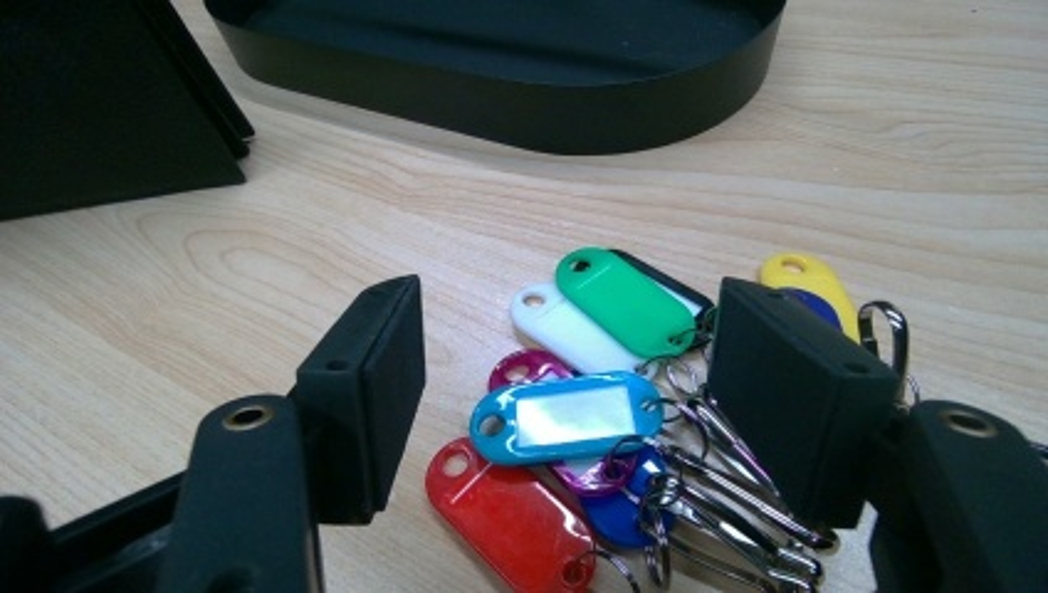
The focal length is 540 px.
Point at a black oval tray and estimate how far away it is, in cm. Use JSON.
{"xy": [394, 65], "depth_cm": 21.4}
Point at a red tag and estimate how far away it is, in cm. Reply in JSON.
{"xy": [517, 525], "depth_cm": 12.2}
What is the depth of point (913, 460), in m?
0.062
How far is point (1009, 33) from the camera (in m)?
0.225
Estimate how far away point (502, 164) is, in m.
0.209
